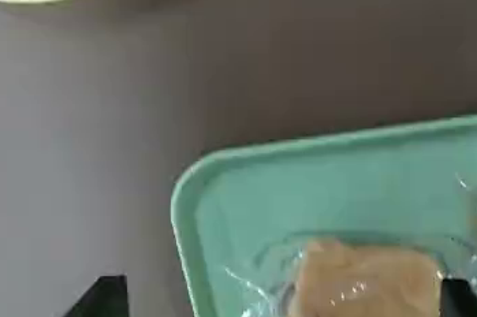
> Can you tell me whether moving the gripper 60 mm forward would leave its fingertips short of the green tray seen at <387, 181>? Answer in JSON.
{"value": true}
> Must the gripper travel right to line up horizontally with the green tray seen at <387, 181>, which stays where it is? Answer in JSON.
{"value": true}
